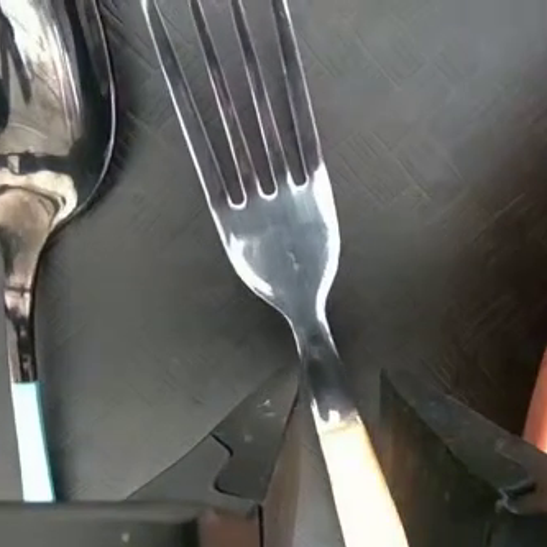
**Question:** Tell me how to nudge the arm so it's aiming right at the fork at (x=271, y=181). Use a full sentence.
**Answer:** The sideways and vertical offset from the gripper's axis to the fork at (x=271, y=181) is 0.5 inches to the left and 1.6 inches up.

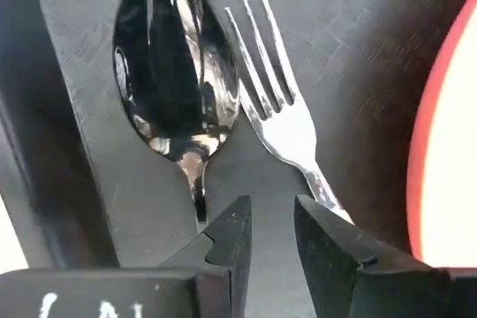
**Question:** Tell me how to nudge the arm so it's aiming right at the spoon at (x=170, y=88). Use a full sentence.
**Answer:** The sideways and vertical offset from the gripper's axis to the spoon at (x=170, y=88) is 1.5 inches to the left and 1.8 inches up.

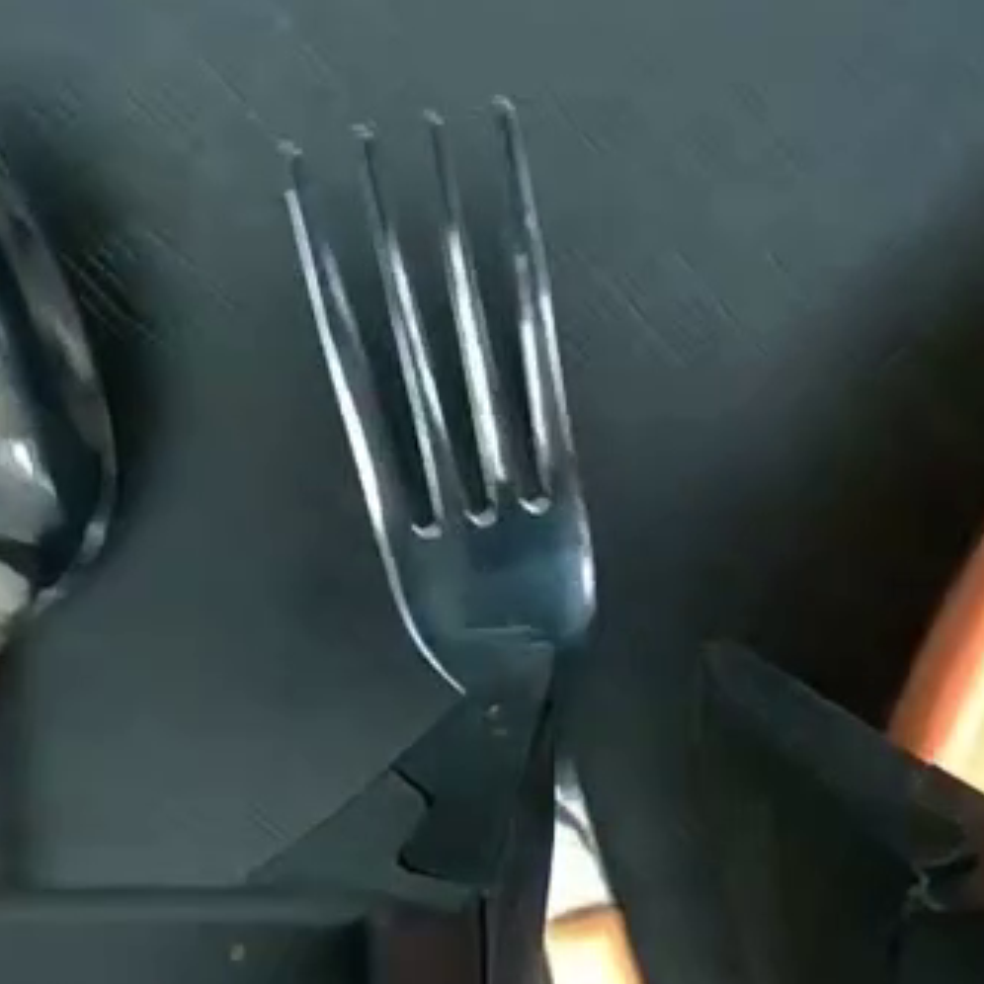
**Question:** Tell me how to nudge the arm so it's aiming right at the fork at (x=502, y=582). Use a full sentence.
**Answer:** The sideways and vertical offset from the gripper's axis to the fork at (x=502, y=582) is 0.6 inches to the left and 0.4 inches up.

